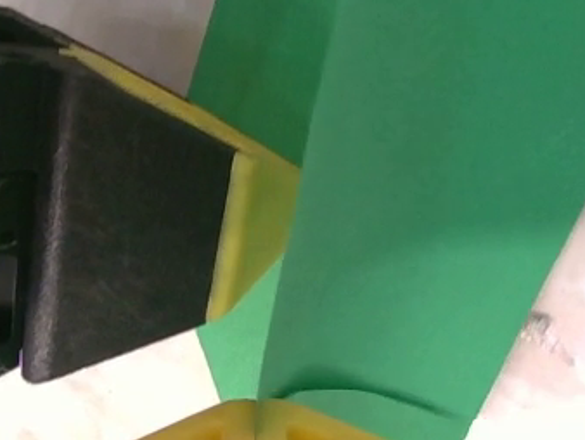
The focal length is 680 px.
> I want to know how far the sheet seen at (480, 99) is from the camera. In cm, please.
13.6 cm
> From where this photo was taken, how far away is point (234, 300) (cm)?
13.1 cm
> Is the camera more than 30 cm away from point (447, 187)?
nope
